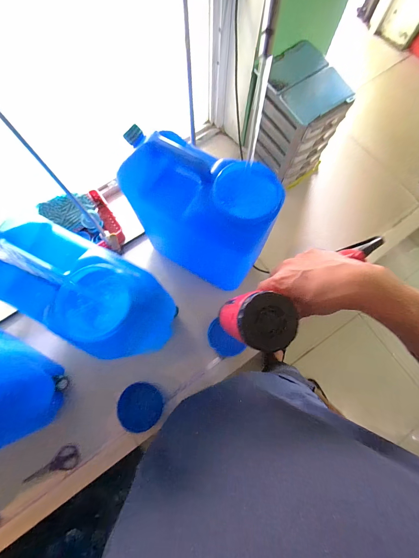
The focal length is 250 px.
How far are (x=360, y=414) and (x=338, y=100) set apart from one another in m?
1.315

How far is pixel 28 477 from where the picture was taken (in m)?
0.655

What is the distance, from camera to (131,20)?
59.6 cm

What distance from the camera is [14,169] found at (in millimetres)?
674

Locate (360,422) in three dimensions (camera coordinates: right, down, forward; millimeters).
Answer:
(728, 694, 1215)

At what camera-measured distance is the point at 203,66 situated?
759mm

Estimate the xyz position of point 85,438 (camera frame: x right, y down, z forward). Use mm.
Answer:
(-339, 436, 686)

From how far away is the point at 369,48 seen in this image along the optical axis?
112.3 centimetres

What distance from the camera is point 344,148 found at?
3.339ft

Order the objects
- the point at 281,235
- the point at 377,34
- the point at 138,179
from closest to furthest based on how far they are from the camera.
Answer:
the point at 138,179, the point at 281,235, the point at 377,34

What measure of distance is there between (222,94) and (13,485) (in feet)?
4.180

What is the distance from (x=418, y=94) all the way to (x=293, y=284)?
4.416 feet

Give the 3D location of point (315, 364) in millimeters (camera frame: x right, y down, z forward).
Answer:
(595, 478, 1409)

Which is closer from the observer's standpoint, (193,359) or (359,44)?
(193,359)

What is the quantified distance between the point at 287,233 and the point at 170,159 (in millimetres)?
562

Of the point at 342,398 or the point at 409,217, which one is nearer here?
the point at 409,217

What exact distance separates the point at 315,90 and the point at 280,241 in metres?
0.431

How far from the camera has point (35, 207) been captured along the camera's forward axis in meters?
0.756

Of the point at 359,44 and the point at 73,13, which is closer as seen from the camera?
the point at 73,13

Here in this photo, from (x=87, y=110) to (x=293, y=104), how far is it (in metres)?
0.546

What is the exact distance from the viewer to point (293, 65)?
0.657 m

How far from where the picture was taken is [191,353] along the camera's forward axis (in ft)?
2.489

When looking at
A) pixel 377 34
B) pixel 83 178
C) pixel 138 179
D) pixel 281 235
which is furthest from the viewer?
pixel 377 34
